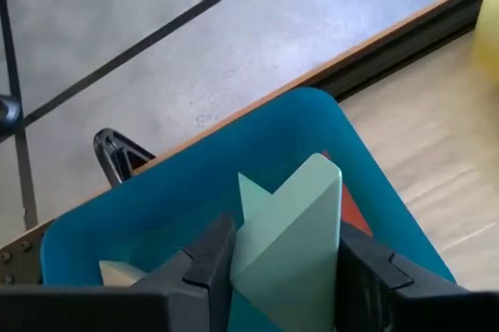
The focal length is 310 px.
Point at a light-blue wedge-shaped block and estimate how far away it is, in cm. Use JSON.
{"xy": [287, 237], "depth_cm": 7.7}
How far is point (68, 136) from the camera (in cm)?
148.8
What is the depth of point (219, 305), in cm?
7.8
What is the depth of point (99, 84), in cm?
154.6
